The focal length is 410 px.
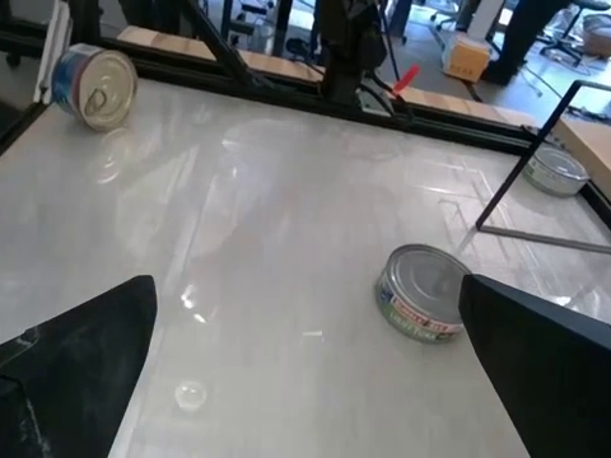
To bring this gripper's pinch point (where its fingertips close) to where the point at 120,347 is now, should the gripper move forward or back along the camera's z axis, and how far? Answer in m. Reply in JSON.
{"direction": "back", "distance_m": 0.026}

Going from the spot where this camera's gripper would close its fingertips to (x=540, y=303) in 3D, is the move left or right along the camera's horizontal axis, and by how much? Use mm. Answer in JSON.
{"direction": "right", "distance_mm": 45}

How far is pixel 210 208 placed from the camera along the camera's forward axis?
1.358 feet

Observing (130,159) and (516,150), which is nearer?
(130,159)

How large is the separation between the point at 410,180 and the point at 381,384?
0.298 m

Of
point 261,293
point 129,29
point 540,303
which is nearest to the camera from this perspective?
point 540,303

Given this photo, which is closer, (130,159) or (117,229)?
(117,229)

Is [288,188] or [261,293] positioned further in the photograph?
[288,188]

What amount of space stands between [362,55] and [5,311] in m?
0.491

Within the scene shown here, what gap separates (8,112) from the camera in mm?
483

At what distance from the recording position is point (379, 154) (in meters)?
0.571

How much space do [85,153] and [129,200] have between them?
0.088 m

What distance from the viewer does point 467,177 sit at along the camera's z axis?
583 mm

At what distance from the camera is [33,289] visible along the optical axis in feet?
0.990

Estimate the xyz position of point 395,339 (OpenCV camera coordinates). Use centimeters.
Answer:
(7.5, 9.3, 35.3)

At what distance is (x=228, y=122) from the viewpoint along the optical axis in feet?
1.774

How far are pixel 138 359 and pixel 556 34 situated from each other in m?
4.962

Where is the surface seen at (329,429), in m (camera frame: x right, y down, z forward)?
(0.016, 0.138, 0.285)

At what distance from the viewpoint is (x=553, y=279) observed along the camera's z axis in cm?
46.6

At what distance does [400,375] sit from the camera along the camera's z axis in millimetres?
329

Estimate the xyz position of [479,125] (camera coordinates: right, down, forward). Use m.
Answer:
(0.279, -0.168, 0.685)

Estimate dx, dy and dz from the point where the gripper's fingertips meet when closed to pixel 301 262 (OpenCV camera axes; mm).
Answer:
(-9, 13, 281)

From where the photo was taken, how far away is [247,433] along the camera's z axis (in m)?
0.269

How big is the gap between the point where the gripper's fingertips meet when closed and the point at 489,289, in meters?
0.040

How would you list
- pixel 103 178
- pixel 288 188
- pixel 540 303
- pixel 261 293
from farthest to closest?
pixel 288 188 → pixel 103 178 → pixel 261 293 → pixel 540 303

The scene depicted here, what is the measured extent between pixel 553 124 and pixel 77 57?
0.484m

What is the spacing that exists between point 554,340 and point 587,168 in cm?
34.5
